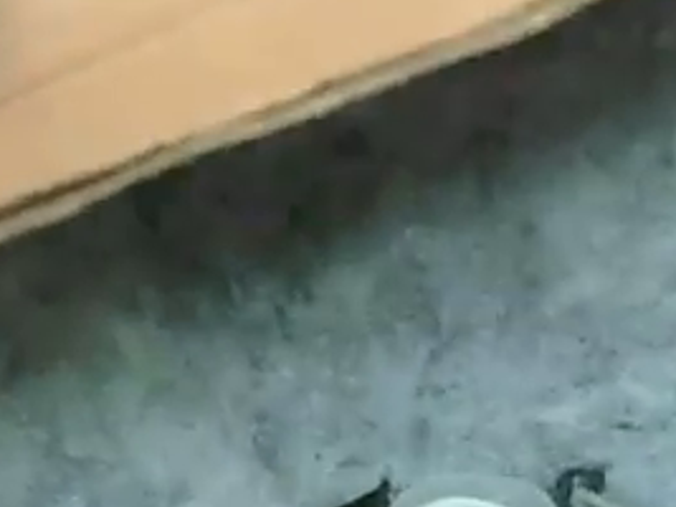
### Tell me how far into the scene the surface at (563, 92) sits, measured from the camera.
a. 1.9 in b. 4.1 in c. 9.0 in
b

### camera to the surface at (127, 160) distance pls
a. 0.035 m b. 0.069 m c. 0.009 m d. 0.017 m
b

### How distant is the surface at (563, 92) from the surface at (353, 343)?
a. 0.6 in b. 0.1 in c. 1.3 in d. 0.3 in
c

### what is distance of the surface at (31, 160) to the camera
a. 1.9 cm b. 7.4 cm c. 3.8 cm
b

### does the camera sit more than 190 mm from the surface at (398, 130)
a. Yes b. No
b

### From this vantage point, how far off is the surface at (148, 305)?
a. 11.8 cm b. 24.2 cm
a

